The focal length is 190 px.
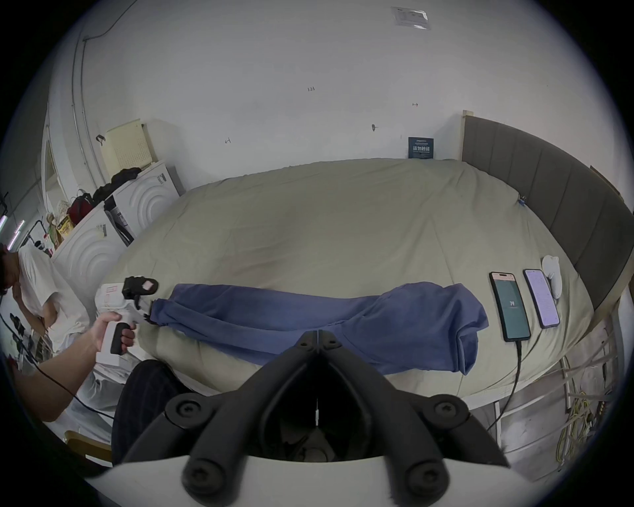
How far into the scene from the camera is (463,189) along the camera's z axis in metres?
0.551

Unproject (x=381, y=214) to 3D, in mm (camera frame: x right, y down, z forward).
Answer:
(187, -113, 515)

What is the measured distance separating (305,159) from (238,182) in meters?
0.459

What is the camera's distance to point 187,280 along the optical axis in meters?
0.446

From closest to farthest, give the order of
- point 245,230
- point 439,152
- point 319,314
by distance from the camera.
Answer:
point 319,314 → point 245,230 → point 439,152

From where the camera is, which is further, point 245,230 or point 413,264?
point 245,230

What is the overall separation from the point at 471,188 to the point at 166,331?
107.7cm

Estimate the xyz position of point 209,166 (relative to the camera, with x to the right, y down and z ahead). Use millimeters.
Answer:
(-854, -692, 1229)

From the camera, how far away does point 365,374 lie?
6.6cm

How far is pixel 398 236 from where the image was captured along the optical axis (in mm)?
439

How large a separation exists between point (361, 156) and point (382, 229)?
84.6 cm

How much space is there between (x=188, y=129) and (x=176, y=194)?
0.556 m

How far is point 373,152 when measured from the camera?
3.465 ft

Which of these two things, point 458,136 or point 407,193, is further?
point 458,136

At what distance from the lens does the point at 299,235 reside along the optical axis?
1.652 feet

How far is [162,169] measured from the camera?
3.541ft

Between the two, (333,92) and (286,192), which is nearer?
(286,192)

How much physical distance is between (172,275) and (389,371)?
2.030 ft

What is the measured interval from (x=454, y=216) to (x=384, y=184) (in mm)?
300

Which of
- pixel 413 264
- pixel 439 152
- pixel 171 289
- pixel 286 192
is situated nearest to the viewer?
pixel 413 264

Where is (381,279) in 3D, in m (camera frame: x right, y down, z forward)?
(0.128, 0.051, 0.358)

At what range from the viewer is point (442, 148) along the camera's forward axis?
92.8 cm

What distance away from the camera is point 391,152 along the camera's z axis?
1.033 meters
